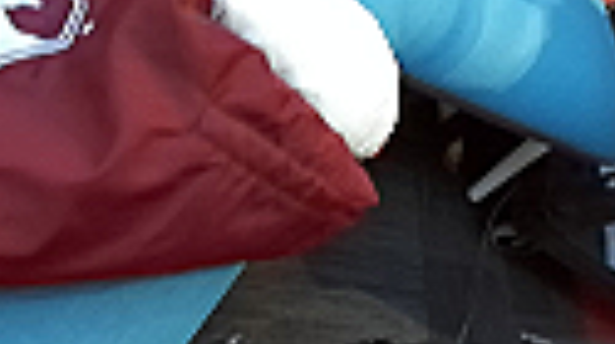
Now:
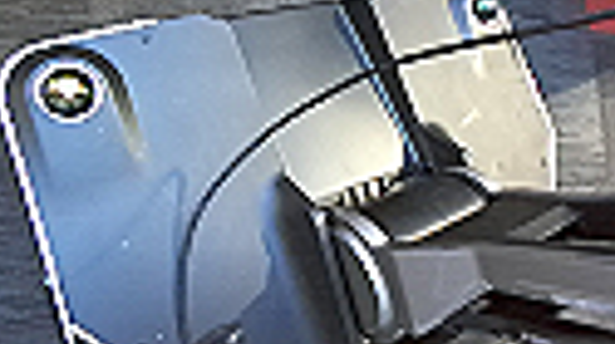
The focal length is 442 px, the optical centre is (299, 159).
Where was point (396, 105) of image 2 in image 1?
out of view
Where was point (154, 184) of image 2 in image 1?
out of view
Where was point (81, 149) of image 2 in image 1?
out of view
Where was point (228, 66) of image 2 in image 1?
out of view
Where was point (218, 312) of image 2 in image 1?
out of view
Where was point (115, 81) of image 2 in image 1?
out of view
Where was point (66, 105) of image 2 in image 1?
out of view
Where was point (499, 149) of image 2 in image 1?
out of view
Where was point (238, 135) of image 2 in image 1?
out of view
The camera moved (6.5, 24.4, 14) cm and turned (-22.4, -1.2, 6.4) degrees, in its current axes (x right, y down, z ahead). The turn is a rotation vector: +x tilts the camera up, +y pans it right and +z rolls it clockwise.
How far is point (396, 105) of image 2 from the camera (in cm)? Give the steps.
Same point in image 1: out of view, so can't triangulate
Estimated depth ≈ 57.8 cm
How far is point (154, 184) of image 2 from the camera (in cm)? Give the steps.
Same point in image 1: out of view, so can't triangulate
Estimated depth ≈ 41.9 cm
